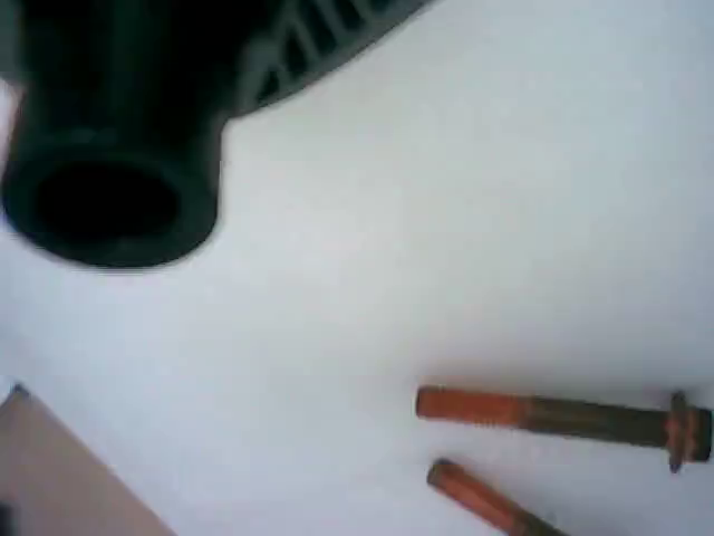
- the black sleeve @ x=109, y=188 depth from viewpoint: 6.4 cm
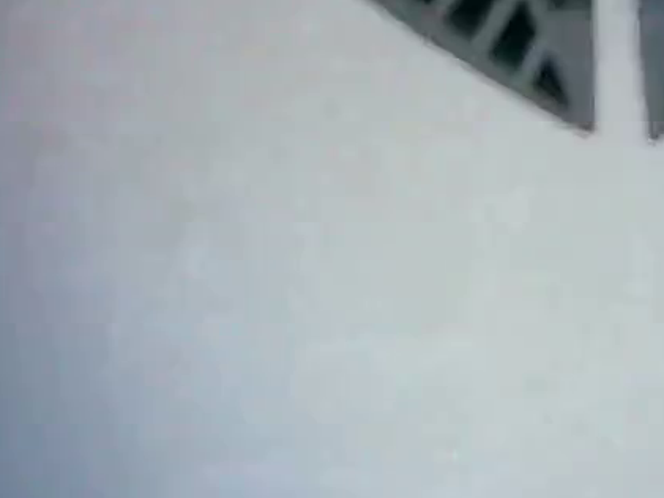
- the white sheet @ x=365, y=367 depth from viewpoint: 17.6 cm
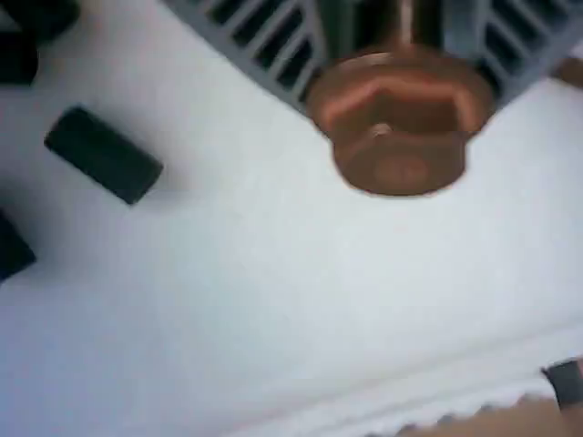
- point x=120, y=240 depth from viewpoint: 24.2 cm
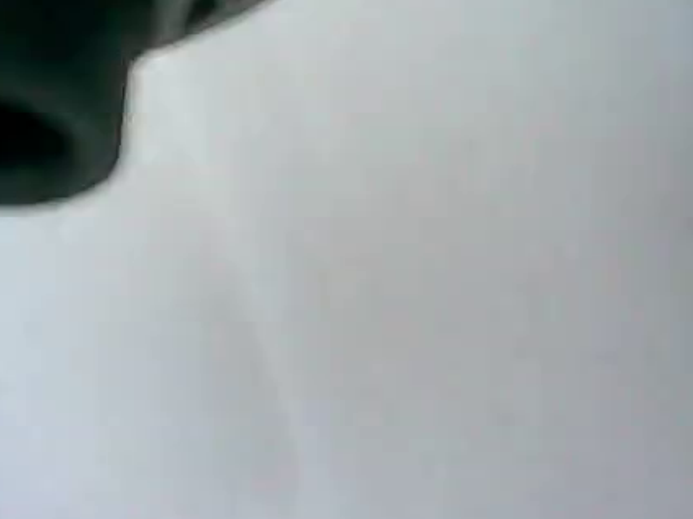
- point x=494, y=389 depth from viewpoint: 22.2 cm
